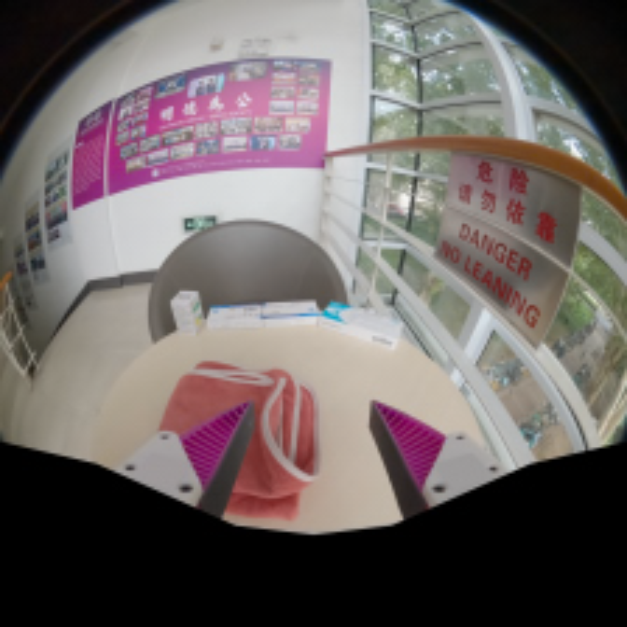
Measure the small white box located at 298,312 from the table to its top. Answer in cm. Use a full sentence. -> The small white box located at 298,312 stands 2.4 cm high.
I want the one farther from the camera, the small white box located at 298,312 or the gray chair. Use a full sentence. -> Depth comparison of the small white box located at 298,312 and the gray chair: the farther is the gray chair.
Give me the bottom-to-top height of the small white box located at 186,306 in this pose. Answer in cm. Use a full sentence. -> The small white box located at 186,306 stands 7.6 cm high.
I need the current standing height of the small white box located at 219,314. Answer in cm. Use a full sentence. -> As it sits, the small white box located at 219,314 is 2.2 cm tall.
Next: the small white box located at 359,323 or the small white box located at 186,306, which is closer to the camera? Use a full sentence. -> Of the small white box located at 359,323 and the small white box located at 186,306, nearest the camera position is the small white box located at 186,306.
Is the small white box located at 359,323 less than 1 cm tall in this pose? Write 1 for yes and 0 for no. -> 0
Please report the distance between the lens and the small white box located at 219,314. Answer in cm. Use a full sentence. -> The small white box located at 219,314 sits 46.4 cm from the camera.
